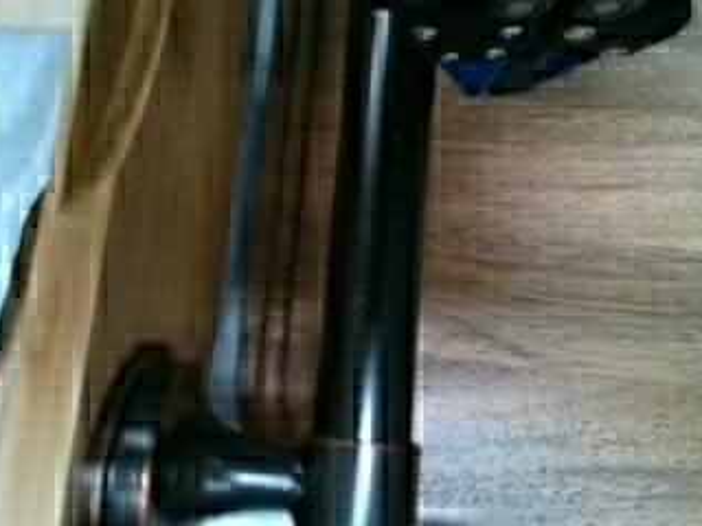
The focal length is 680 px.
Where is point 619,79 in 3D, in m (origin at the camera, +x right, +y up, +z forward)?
(0.089, 0.061, 0.225)

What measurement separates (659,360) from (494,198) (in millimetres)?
71

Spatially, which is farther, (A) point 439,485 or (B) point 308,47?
(B) point 308,47

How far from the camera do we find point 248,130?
226 millimetres

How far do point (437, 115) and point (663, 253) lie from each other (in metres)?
0.085

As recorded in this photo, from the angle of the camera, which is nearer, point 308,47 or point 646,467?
point 646,467

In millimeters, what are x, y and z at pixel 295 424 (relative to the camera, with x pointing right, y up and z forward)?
(-17, -50, 210)

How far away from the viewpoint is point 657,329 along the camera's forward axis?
0.211 metres

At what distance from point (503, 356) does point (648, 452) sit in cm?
5.1

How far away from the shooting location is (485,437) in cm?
20.7

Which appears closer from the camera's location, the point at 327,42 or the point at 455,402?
the point at 455,402

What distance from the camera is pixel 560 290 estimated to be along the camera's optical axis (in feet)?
0.703

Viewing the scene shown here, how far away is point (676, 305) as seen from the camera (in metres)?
0.212

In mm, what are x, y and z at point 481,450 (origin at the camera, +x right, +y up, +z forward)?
(40, -57, 207)

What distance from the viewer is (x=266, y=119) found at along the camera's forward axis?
22.7 cm

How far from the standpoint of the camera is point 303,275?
218mm

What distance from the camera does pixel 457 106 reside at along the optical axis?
22.6cm

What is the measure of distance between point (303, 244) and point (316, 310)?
22mm

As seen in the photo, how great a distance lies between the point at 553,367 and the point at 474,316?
0.029 m

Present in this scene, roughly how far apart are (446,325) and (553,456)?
0.166ft

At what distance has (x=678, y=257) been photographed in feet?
0.703
